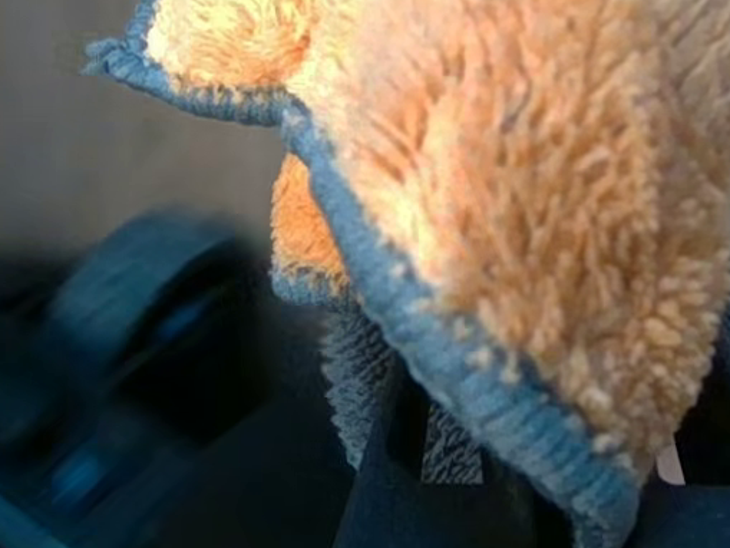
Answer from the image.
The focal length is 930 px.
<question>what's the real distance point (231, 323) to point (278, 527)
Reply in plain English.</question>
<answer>The 3D distance between point (231, 323) and point (278, 527) comes to 155 mm.</answer>
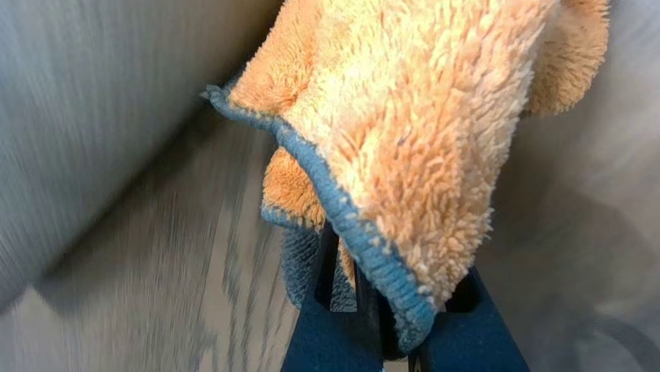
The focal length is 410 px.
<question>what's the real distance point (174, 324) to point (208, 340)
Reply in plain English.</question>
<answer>The 3D distance between point (174, 324) and point (208, 340) comes to 27 mm.</answer>
